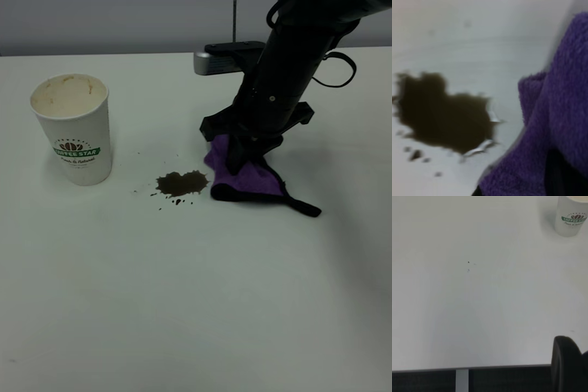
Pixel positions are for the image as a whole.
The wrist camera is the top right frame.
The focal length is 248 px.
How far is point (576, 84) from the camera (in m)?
0.11
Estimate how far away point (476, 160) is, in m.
0.15
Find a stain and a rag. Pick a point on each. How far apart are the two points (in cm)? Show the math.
Stain: at (445, 116), depth ~ 14.8 cm
Rag: at (571, 102), depth ~ 11.4 cm
Difference in the image plane ~ 6.2 cm
Depth difference = 14.8 - 11.4 = 3.4 cm
Distance = sqrt(difference in the image plane**2 + depth difference**2) = sqrt(6.2**2 + 3.4**2) = 7.1 cm
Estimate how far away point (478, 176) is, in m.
0.15
